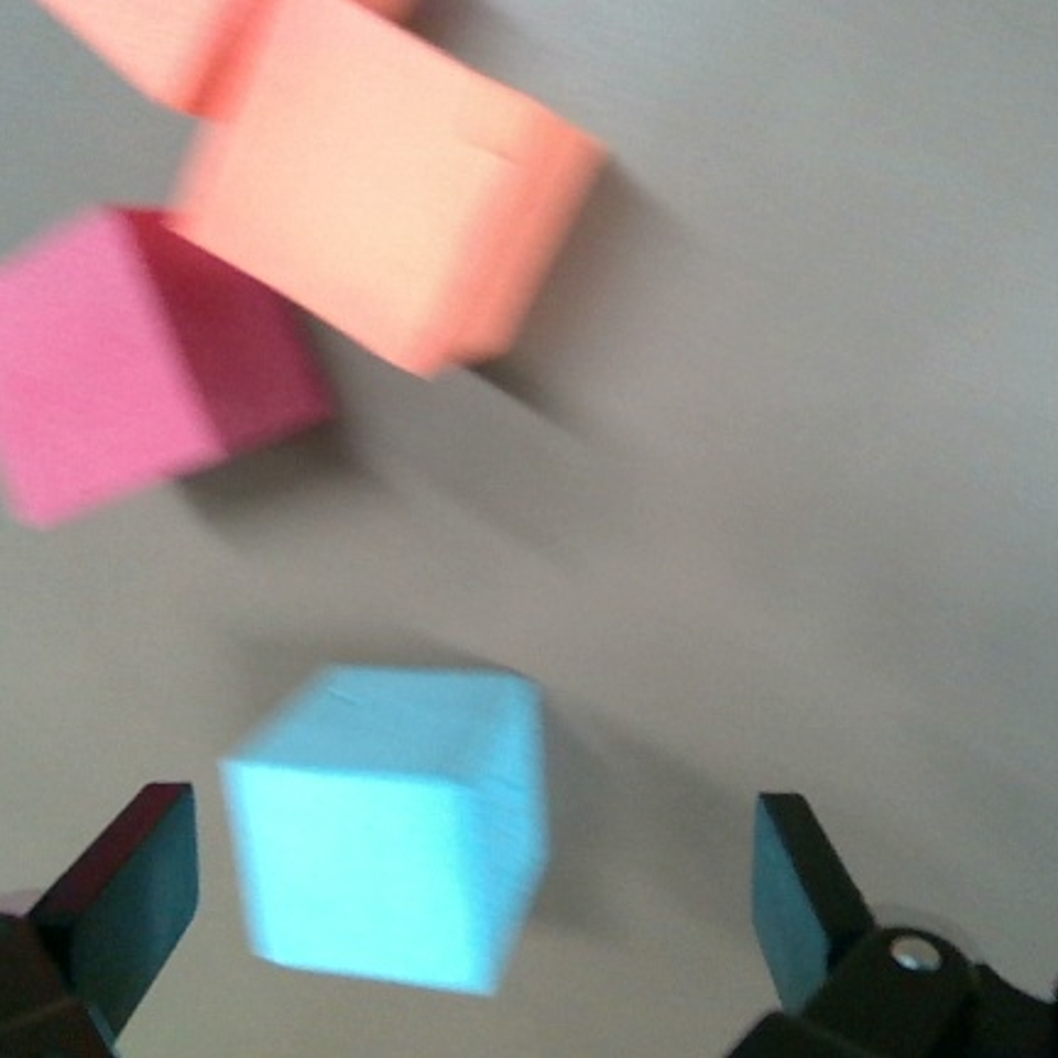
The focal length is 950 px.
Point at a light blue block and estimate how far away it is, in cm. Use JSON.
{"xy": [393, 826], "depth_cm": 22.5}
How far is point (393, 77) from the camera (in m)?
0.18
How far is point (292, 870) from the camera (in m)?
0.23
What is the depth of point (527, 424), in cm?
25.7
